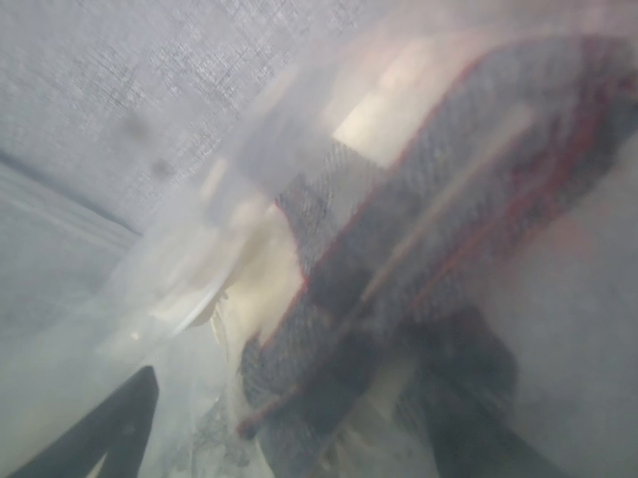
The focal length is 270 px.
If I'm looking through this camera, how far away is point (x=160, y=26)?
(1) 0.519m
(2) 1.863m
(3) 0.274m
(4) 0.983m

3

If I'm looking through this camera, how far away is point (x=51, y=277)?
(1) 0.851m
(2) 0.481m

2

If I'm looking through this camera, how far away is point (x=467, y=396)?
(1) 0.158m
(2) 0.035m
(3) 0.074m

3

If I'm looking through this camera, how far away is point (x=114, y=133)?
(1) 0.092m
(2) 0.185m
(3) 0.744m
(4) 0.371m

4

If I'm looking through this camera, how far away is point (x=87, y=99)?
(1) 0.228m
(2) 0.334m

2

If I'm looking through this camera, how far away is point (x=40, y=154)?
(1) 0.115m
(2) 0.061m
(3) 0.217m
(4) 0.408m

4

